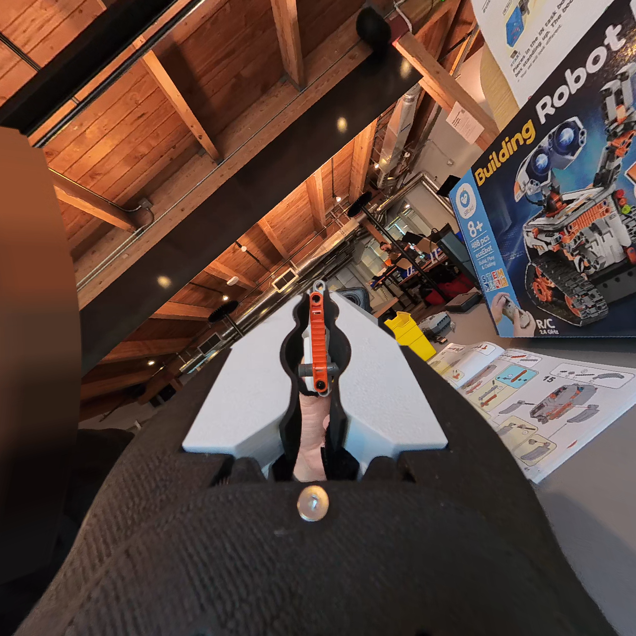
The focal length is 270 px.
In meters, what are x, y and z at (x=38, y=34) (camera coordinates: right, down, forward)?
(-1.737, -1.766, 1.661)

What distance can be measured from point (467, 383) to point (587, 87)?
31.0 centimetres

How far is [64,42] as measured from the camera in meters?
1.75

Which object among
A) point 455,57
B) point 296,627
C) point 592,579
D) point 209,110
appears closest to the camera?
point 296,627

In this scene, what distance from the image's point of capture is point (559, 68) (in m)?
0.21

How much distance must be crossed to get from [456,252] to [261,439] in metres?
0.80

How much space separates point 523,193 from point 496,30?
224 millimetres

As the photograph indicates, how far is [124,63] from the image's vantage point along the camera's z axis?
1.69m

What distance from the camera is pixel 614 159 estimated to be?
18.9 cm

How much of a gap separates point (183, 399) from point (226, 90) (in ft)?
12.01

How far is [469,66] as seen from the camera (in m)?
4.89

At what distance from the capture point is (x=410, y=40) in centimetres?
296.3

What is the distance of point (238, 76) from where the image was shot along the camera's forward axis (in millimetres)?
2704

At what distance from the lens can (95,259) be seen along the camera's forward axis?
10.302 feet

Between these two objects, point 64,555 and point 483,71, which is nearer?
point 64,555

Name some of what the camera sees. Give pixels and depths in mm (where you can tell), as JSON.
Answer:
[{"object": "short grey axle", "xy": [305, 370], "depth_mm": 140}, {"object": "robot kit box", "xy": [557, 223], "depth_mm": 243}, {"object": "orange beam", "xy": [317, 337], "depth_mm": 137}, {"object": "yellow bin", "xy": [411, 334], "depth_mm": 574}, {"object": "open instruction booklet", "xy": [516, 396], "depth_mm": 285}, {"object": "grey beam", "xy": [319, 285]}]

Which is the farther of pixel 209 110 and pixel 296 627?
pixel 209 110

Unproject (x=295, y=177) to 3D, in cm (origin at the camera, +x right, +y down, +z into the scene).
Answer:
(-25.8, -159.6, 303.6)
